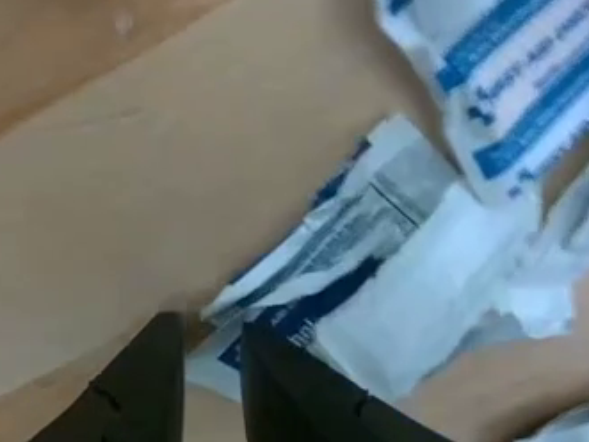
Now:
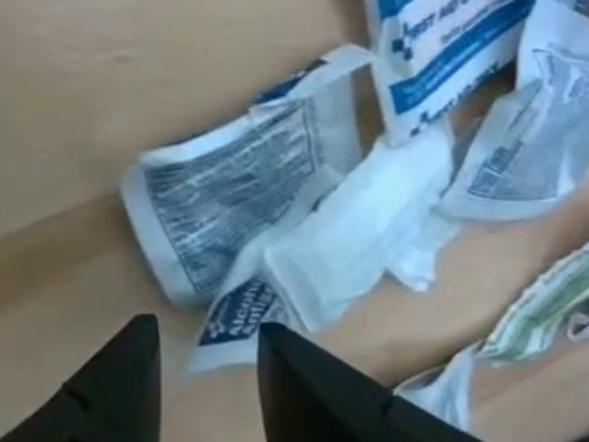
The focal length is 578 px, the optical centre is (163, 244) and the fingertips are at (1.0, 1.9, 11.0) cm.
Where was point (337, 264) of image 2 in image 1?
[404, 336]
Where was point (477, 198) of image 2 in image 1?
out of view
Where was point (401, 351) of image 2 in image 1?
[547, 386]
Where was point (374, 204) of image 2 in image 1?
[444, 268]
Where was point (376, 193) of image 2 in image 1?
[445, 256]
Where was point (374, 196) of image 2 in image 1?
[443, 260]
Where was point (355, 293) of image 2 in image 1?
[430, 361]
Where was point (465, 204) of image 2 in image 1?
out of view
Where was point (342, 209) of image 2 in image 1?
[407, 275]
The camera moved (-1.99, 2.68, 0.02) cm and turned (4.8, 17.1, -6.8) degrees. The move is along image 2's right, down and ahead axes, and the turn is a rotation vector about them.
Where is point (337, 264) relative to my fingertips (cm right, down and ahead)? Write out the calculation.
In image 1: (404, 336)
Lens distortion: small
Corrected for the turn = (404, 336) rotated by (-4.8, -17.1, 6.8) degrees = (207, 395)
Parallax in y = 395 - 264 = 131 px
Pixels from centre = 395 - 244 = 151 px
Depth = (focal length × move down - pixels from centre × move ahead) / parallax = (578 × 2.68 - 151 × 0.02) / 131 = (1549.04 - 3.02) / 131 = 1546.02 / 131 = 11.8 cm
Right of the camera = (x - centre x) × depth / focal length = (337 - 163) × 11.8 / 578 = 3.6 cm
Down from the camera = (y - centre y) × depth / focal length = (264 - 244) × 11.8 / 578 = 0.4 cm
Offset = (right, down, depth) - fingertips = (3.6, 0.4, 11.8) - (1.0, 1.9, 11.0) = (2.6, -1.5, 0.8) cm
Between the fingers? maybe
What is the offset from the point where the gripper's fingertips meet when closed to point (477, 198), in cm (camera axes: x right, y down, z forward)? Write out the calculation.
In image 1: out of view, so can't triangulate
Depth by eye ≈ 13.2 cm
Right of the camera = (x - centre x) × depth / focal length = (477 - 163) × 13.2 / 578 = 7.2 cm
Down from the camera = (y - centre y) × depth / focal length = (198 - 244) × 13.2 / 578 = -1.1 cm
Offset = (right, down, depth) - fingertips = (7.2, -1.1, 13.2) - (1.0, 1.9, 11.0) = (6.2, -3.0, 2.2) cm
Between the fingers? no
